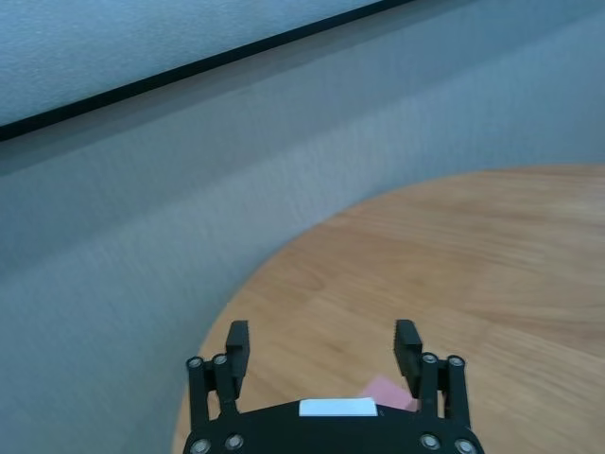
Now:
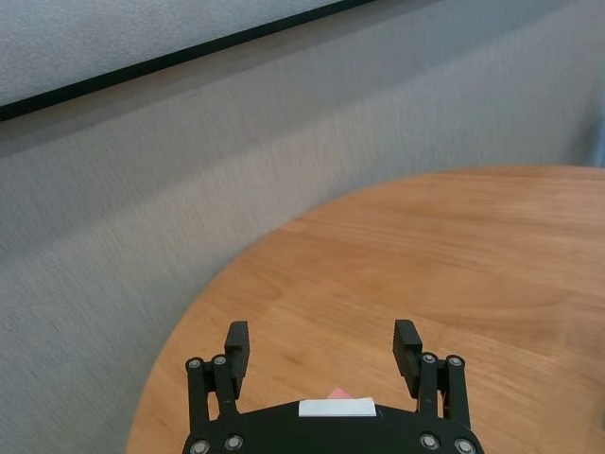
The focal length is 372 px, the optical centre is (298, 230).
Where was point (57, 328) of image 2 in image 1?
[114, 308]
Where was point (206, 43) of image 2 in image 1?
[259, 41]
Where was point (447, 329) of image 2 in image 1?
[492, 326]
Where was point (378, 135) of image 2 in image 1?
[423, 133]
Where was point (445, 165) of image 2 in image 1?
[492, 164]
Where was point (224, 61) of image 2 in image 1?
[274, 58]
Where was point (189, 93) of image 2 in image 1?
[241, 89]
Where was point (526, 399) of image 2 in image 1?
[575, 399]
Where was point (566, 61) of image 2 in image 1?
out of view
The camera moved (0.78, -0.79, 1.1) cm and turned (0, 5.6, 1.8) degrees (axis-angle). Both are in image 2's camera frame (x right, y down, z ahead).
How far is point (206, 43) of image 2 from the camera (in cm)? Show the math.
Match in image 1: (259, 41)
Lens distortion: small
With the camera's turn undone = (259, 41) rotated by (0, -5.6, -1.8) degrees = (216, 40)
Disparity in x = 216 − 206 = 10 px
Pixels from centre = 216 − 298 = -82 px
Depth = (focal length × move right − pixels from centre × move ahead) ÷ disparity = (372 × 0.78 − (-82) × 1.1) ÷ 10 = (290.16 − (-90.2)) ÷ 10 = 380.36 ÷ 10 = 38.0 cm
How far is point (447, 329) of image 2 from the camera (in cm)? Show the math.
Match in image 1: (492, 326)
Lens distortion: small
With the camera's turn undone = (492, 326) rotated by (0, -5.6, -1.8) degrees = (451, 316)
Disparity in y = 316 − 329 = -13 px
Pixels from centre = 316 − 230 = 86 px
Depth = (focal length × move down − pixels from centre × move ahead) ÷ disparity = (372 × (-0.79) − 86 × 1.1) ÷ (-13) = (-293.88 − 94.6) ÷ (-13) = -388.48 ÷ (-13) = 29.9 cm
